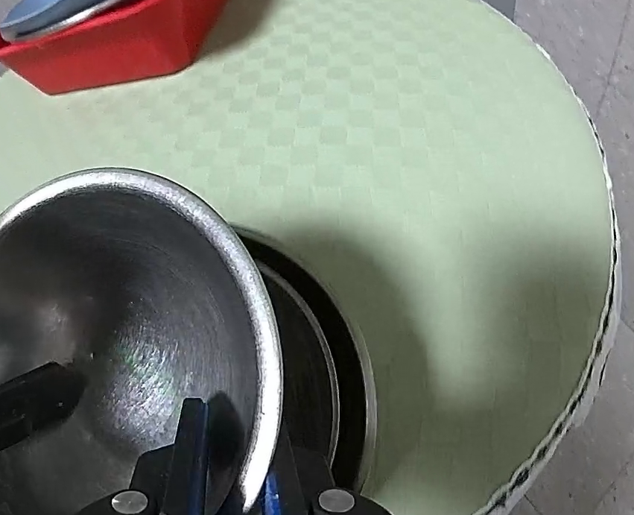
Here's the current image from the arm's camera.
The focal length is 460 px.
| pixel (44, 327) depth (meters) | 0.140 |
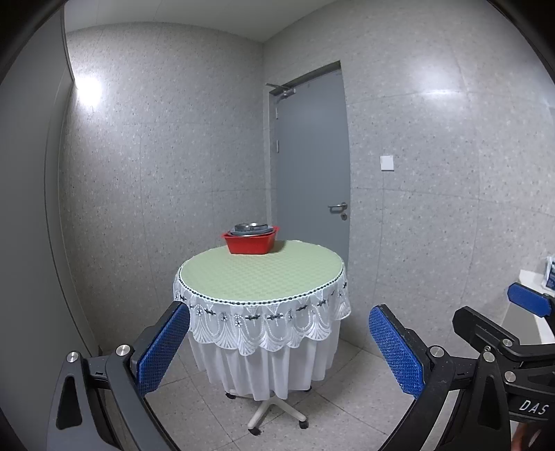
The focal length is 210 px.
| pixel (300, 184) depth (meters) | 2.046 |
